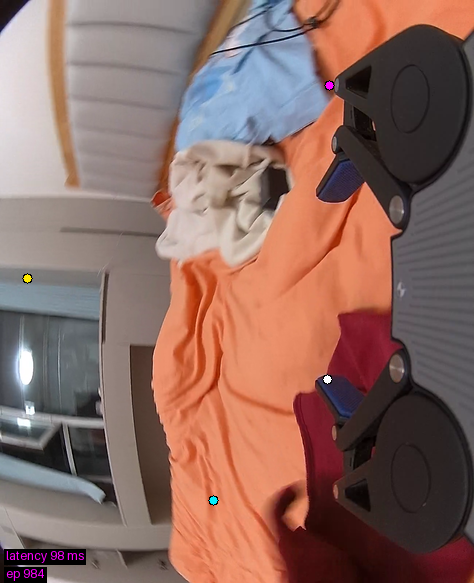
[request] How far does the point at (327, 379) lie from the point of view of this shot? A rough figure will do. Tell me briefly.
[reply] That's 5 inches.
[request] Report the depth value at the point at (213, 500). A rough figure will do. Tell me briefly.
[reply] 26 inches.
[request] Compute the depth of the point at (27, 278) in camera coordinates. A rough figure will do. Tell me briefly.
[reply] I'd say 63 inches.
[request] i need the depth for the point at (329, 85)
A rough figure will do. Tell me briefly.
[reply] The camera is 11 inches from the point at (329, 85).
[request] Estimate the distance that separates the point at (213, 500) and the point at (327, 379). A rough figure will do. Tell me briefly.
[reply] ~34 inches
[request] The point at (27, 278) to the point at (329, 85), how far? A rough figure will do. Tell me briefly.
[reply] 92 inches or so.
